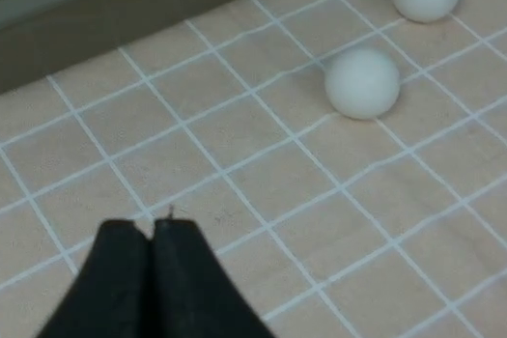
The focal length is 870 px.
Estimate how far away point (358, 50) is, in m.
0.494
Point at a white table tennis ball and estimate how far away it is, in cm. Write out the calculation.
Pixel: (360, 77)
Edge pixels: (324, 83), (399, 83)
Size in the image = 399 - 324 = 75 px
Actual size ~ 4.0 cm
Depth = focal length * actual size / size in the image = 870 * 4.0 / 75 = 46.4 cm
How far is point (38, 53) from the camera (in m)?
0.487
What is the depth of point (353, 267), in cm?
43.3
